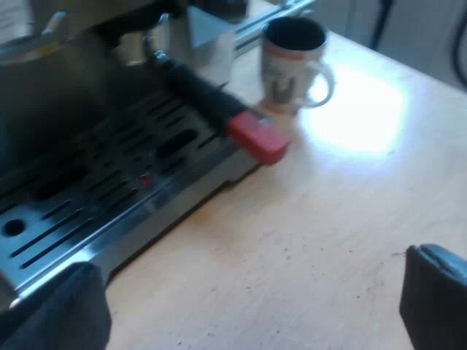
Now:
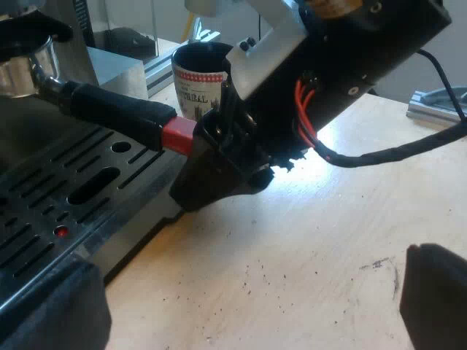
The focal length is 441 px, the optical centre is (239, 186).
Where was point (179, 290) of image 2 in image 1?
[230, 243]
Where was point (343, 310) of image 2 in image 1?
[367, 288]
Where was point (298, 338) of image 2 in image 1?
[321, 303]
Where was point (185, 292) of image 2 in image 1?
[235, 246]
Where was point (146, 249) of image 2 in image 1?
[209, 203]
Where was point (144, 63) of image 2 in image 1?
[236, 25]
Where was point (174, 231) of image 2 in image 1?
[235, 192]
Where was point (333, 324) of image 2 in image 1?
[355, 297]
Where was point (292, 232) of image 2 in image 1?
[337, 211]
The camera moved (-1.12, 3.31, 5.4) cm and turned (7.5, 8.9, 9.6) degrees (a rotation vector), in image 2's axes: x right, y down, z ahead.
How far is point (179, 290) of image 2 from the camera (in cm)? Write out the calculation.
Match in image 1: (230, 243)
Lens distortion: small
Corrected for the turn = (230, 243) rotated by (-7.5, -8.9, -9.6) degrees = (175, 311)
Disparity in y = 311 − 290 = 21 px
Pixels from centre = 311 − 186 = 125 px
Depth = (focal length × move down − pixels from centre × move ahead) / disparity = (441 × 3.31 − 125 × 5.4) / 21 = (1459.71 − 675) / 21 = 784.71 / 21 = 37.4 cm
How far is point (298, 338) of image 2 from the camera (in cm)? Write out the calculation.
Match in image 1: (321, 303)
Lens distortion: small
Corrected for the turn = (321, 303) rotated by (-7.5, -8.9, -9.6) degrees = (277, 354)
Disparity in x = 277 − 298 = -21 px
Pixels from centre = 277 − 239 = 38 px
Depth = (focal length × move right − pixels from centre × move ahead) / disparity = (441 × (-1.12) − 38 × 5.4) / (-21) = (-493.92 − 205.2) / (-21) = -699.12 / (-21) = 33.3 cm
